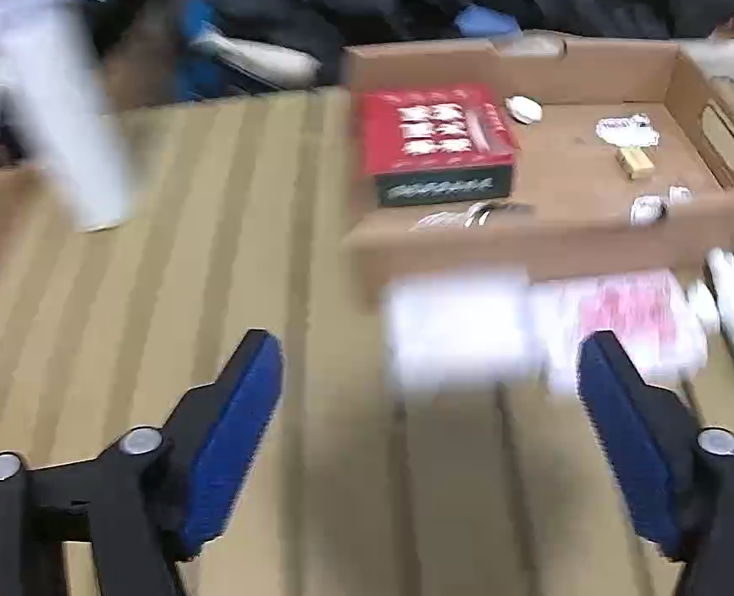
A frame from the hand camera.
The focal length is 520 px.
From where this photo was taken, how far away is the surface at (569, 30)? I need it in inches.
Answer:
18.9
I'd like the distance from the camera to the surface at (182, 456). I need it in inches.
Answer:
3.2
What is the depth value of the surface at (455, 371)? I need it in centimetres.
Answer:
27.3
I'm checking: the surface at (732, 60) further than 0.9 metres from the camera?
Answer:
Nope.
